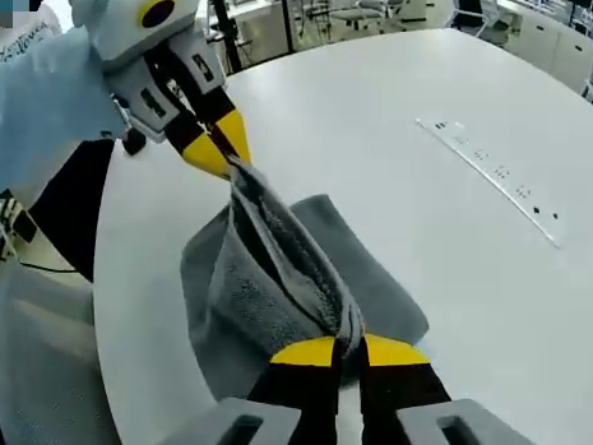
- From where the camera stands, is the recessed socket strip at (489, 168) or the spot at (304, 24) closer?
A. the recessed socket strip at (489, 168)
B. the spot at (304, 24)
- A
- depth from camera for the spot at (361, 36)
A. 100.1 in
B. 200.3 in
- A
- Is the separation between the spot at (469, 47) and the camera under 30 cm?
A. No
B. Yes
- A
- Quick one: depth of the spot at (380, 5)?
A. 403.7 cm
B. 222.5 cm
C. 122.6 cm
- B
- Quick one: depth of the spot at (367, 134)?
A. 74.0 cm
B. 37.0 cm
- B
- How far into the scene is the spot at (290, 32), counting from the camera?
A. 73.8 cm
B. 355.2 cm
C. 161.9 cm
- C
